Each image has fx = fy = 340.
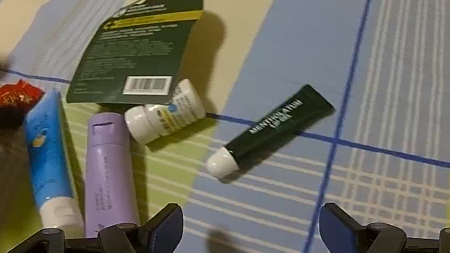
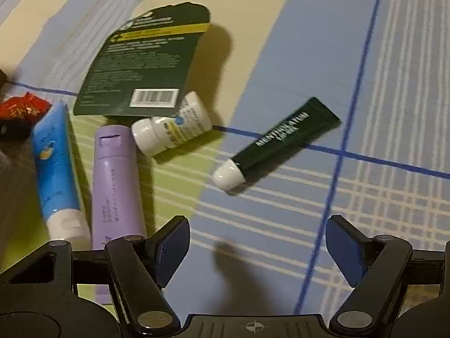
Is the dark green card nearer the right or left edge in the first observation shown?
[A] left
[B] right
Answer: [A]
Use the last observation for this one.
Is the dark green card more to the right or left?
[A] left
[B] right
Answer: [A]
